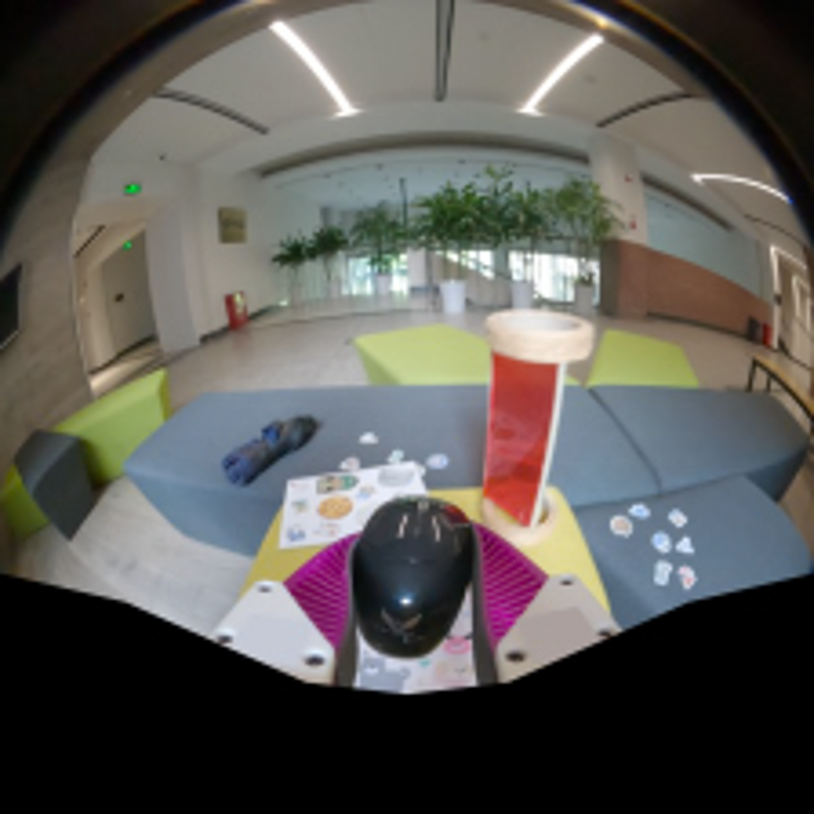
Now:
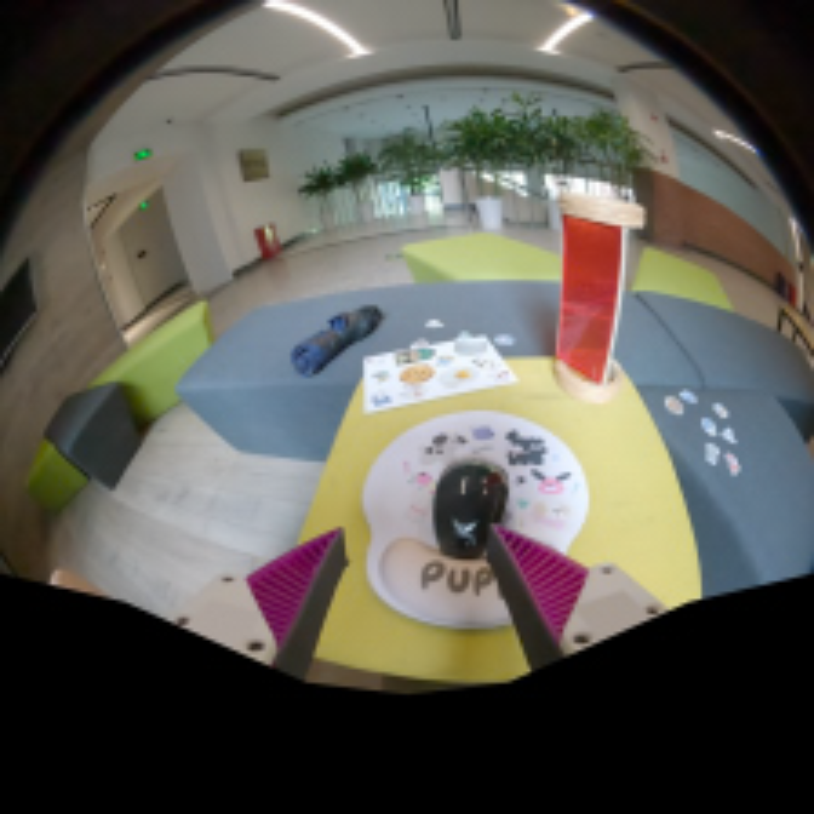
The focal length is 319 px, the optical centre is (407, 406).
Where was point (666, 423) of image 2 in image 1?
[611, 548]
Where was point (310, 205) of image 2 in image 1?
[281, 276]
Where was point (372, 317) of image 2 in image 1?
[305, 428]
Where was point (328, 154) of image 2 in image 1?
[304, 223]
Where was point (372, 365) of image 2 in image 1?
[294, 490]
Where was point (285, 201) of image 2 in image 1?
[257, 269]
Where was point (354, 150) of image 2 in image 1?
[329, 222]
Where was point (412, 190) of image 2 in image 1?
[379, 269]
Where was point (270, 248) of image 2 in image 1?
[238, 318]
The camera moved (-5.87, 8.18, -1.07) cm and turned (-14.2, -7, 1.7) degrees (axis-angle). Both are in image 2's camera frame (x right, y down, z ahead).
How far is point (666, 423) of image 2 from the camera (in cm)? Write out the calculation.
Match in image 1: (611, 548)
Lens distortion: too large to triangulate
Estimated depth ≈ 36.4 cm
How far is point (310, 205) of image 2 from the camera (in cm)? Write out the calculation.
Match in image 1: (281, 276)
Lens distortion: too large to triangulate
Estimated depth ≈ 526.5 cm
